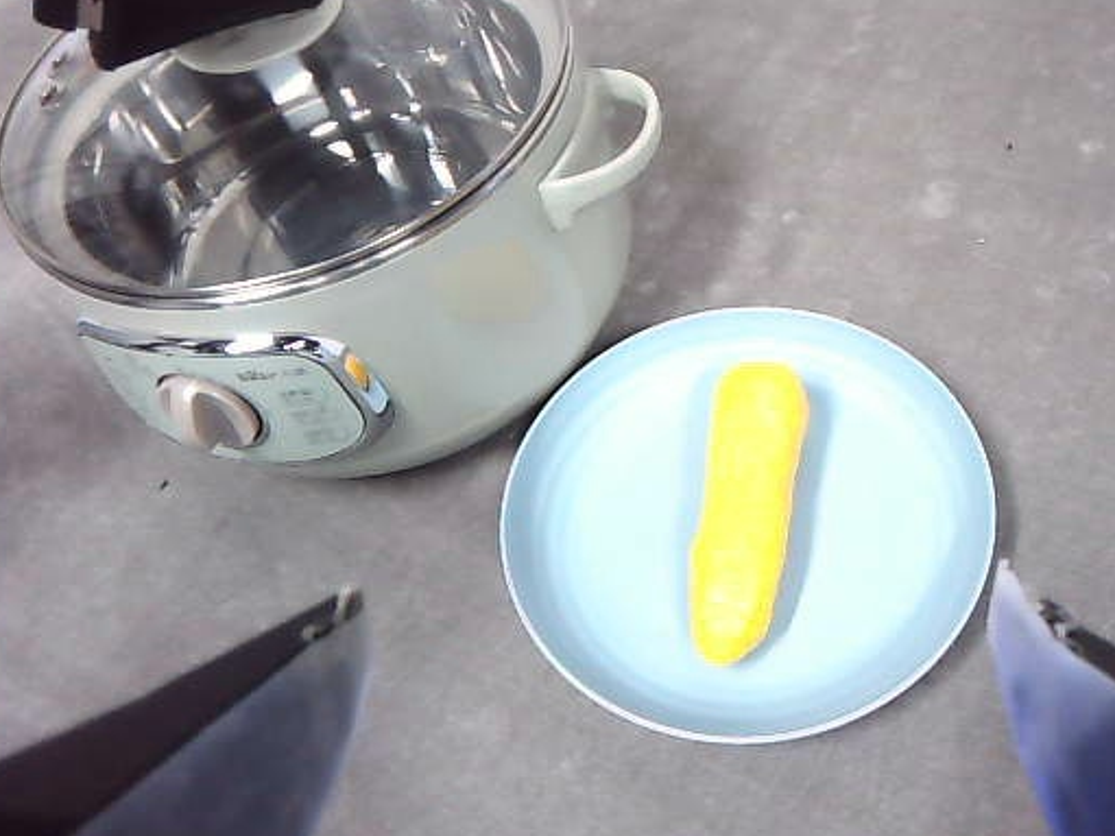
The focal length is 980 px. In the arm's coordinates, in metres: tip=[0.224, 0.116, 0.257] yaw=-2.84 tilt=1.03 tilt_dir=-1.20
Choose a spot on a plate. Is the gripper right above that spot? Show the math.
Plate: at (889, 472)
Where the gripper would land: below the image
Gap right in the image ~ 0.063 m
Gap up in the image ~ 0.177 m
Image right, in the arm's axes = (cos(yaw), sin(yaw)) = (cos(-2.84), sin(-2.84)) = (-0.955, -0.297)
Image up, in the arm's axes = (-sin(yaw), cos(yaw)) = (0.297, -0.955)
Move = gap right * image right + gap up * image up = 0.063 * (-0.955, -0.297) + 0.177 * (0.297, -0.955) = (-0.008, -0.188) m
Goal = tip + move = (0.224, 0.116) + (-0.008, -0.188) = (0.216, -0.072) m
Distance to move = sqrt((-0.008)**2 + (-0.188)**2) = 0.188 m
Lined up (within 0.02 m)? 0.188 >= 0.02, so no
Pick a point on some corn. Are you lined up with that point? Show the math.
Corn: at (747, 505)
Where the gripper would land: below the image
Gap right in the image ~ 0.004 m
Gap up in the image ~ 0.147 m
Image right, in the arm's axes = (cos(yaw), sin(yaw)) = (cos(-2.84), sin(-2.84)) = (-0.955, -0.297)
Image up, in the arm's axes = (-sin(yaw), cos(yaw)) = (0.297, -0.955)
Move = gap right * image right + gap up * image up = 0.004 * (-0.955, -0.297) + 0.147 * (0.297, -0.955) = (0.040, -0.142) m
Goal = tip + move = (0.224, 0.116) + (0.040, -0.142) = (0.264, -0.026) m
Distance to move = sqrt(0.040**2 + (-0.142)**2) = 0.148 m
Lined up (within 0.02 m)? 0.148 >= 0.02, so no
